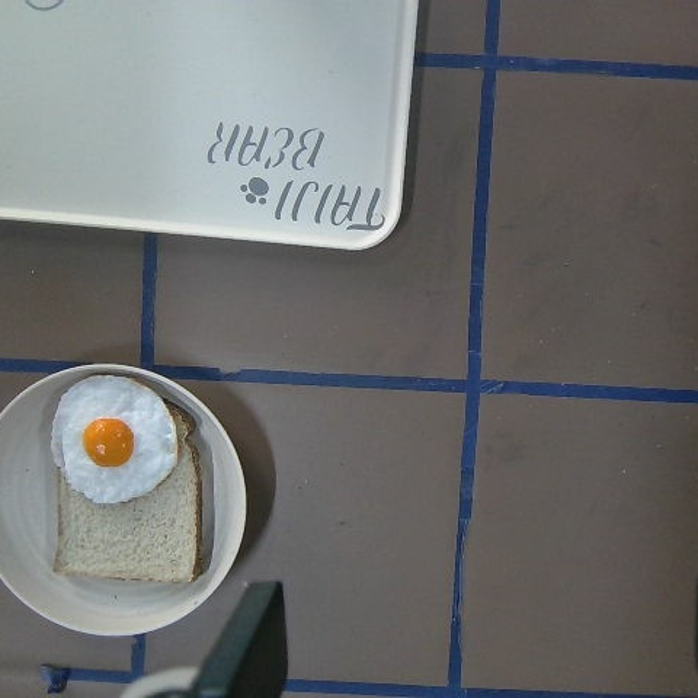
Quick check: width of the egg-topped slice at (115, 442) in meters? Roughly is fine.
Answer: 0.09
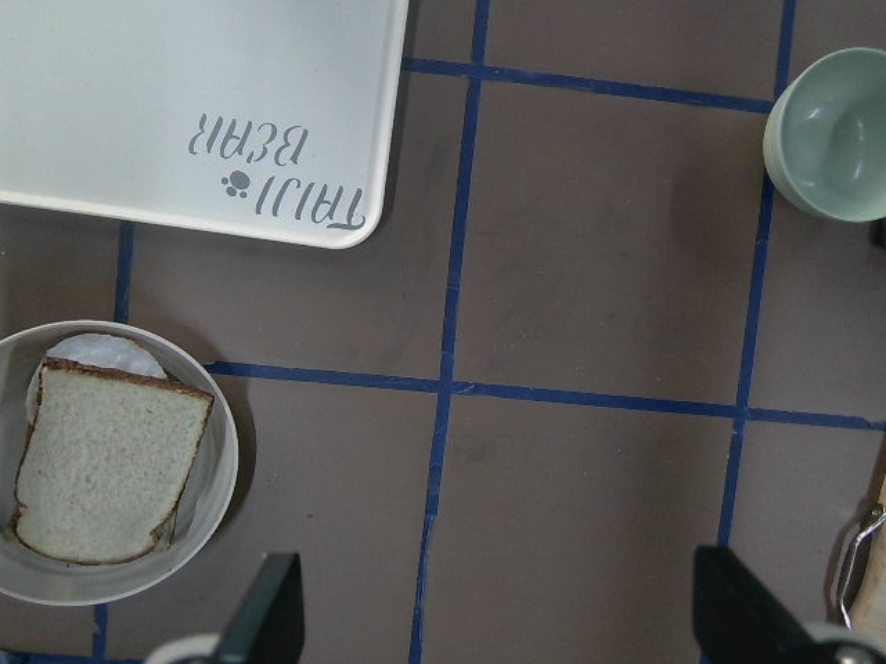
Quick check: width of the bread at (115, 435) in meters? Roughly is fine.
Answer: 0.11
